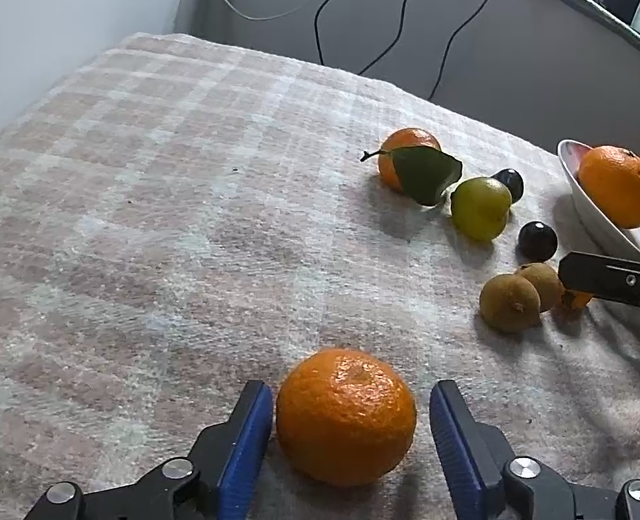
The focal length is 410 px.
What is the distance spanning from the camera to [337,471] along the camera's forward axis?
0.321ft

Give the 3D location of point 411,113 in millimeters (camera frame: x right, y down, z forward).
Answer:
(73, -121, 315)

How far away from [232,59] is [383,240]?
21.7 cm

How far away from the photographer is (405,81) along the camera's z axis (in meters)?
0.597

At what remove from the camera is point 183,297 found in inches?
5.65

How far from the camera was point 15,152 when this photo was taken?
0.176 metres

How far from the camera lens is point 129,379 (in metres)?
0.117

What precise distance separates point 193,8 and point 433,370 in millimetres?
584

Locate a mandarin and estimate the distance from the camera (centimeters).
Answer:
(346, 416), 9.6 centimeters

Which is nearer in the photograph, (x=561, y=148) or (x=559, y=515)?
(x=559, y=515)

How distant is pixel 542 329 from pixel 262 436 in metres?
0.147

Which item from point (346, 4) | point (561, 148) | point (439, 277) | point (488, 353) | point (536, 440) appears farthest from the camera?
point (346, 4)

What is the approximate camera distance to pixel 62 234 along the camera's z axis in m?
0.148

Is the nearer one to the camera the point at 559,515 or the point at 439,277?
the point at 559,515

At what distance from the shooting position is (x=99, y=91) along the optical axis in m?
0.233

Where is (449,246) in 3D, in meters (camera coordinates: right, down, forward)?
(0.068, -0.007, 0.207)

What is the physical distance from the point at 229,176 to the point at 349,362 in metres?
0.125

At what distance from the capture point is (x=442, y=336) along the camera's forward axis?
16.0 cm
